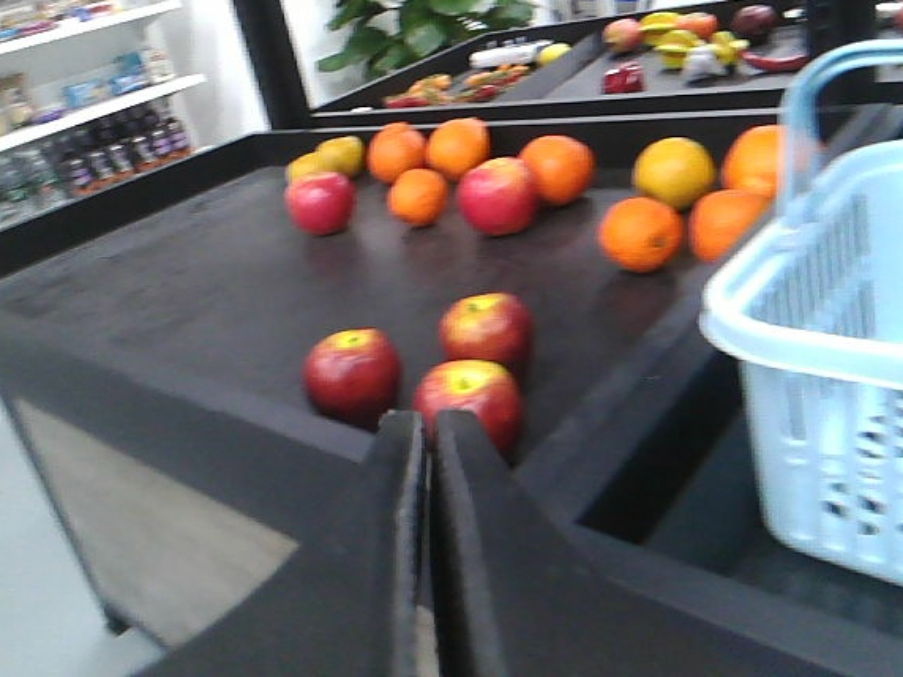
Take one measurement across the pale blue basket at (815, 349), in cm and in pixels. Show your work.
Physical span ≈ 24.8 cm
Opposite edges: (815, 60), (815, 557)
Span in pixels = 557 − 60 = 497 px
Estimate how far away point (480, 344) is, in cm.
58.2
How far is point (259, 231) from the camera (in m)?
1.205
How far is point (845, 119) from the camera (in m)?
0.872
